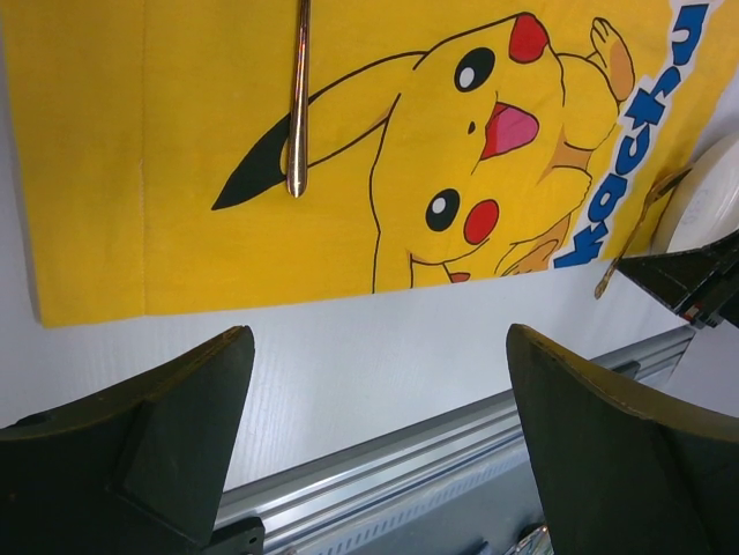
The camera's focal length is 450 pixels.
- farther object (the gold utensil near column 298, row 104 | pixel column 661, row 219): pixel column 661, row 219
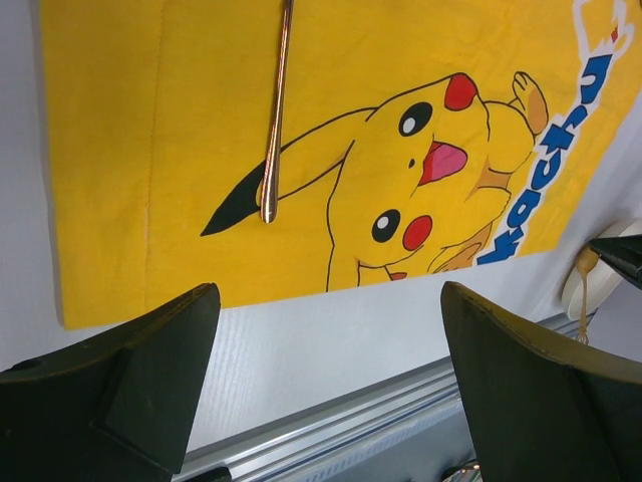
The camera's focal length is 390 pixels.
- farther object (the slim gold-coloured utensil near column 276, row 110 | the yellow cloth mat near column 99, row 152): the slim gold-coloured utensil
